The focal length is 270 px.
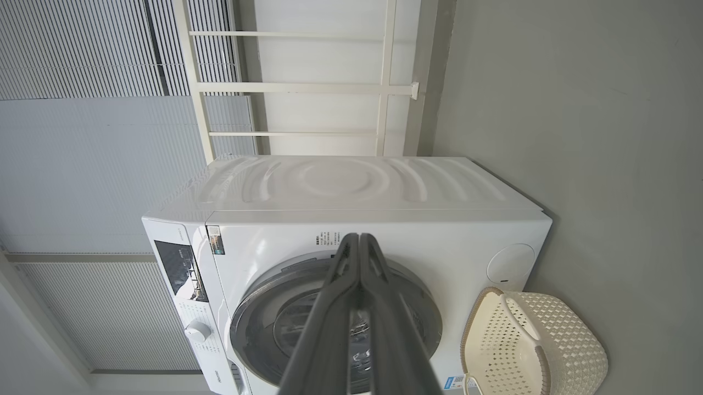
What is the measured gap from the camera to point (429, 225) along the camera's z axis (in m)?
0.464
